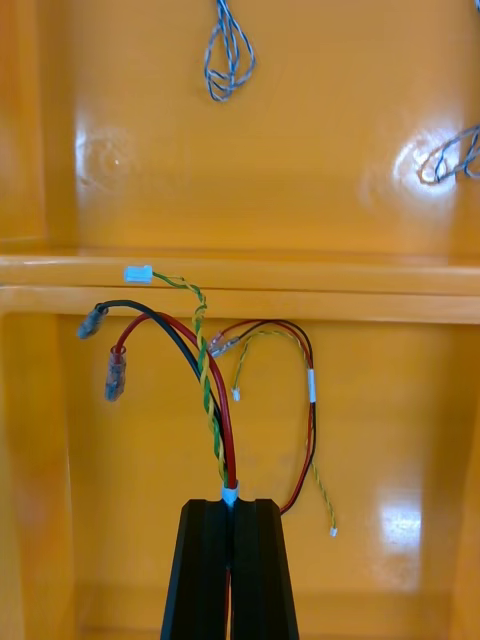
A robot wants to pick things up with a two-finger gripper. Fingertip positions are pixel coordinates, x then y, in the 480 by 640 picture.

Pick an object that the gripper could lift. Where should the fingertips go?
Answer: [[145, 244], [145, 302]]

